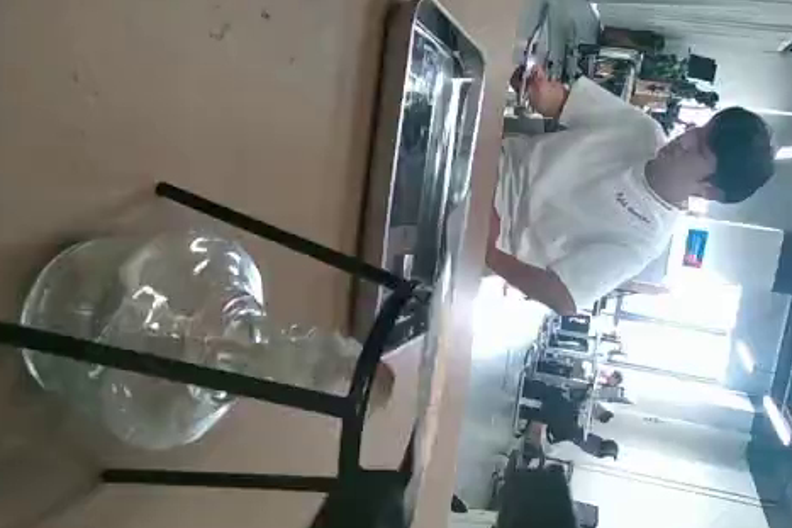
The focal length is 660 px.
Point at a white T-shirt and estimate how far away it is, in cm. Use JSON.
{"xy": [580, 213], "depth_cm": 159.4}
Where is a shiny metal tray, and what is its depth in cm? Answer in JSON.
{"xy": [433, 65], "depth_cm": 54.5}
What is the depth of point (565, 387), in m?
6.108
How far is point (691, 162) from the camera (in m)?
1.395
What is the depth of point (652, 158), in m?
1.530
